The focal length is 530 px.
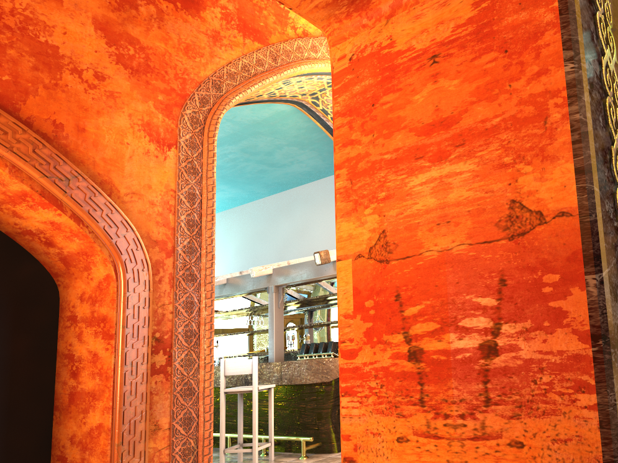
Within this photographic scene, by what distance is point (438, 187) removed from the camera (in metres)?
1.96

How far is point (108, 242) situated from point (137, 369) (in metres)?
0.86

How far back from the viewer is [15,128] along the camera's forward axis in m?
3.64

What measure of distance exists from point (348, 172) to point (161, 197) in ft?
7.37

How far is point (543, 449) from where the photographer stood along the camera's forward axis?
1501 millimetres

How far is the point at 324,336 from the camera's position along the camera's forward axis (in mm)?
9142

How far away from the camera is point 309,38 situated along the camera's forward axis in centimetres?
553

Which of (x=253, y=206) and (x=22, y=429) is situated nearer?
(x=22, y=429)

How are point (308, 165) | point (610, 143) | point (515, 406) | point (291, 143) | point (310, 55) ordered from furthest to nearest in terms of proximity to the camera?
point (308, 165)
point (291, 143)
point (310, 55)
point (610, 143)
point (515, 406)

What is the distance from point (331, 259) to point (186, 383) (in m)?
3.33

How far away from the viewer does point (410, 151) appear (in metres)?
2.08

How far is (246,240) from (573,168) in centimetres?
984

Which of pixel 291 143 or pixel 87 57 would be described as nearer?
pixel 87 57

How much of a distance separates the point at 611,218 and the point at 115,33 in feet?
12.3

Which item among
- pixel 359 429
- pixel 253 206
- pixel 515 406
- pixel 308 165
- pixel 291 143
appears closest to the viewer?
pixel 515 406

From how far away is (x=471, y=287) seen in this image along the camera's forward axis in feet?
5.86

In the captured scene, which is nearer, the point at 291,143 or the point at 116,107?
the point at 116,107

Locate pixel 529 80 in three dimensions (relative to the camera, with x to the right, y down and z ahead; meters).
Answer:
(0.74, -0.52, 1.74)

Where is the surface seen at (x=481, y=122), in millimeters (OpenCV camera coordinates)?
(609, -399, 1859)

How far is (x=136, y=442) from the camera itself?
3.71 m

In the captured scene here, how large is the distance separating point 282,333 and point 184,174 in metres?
4.11

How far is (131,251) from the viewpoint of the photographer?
3.95m

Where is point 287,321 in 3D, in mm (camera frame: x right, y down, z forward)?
(-338, 1630, 9869)
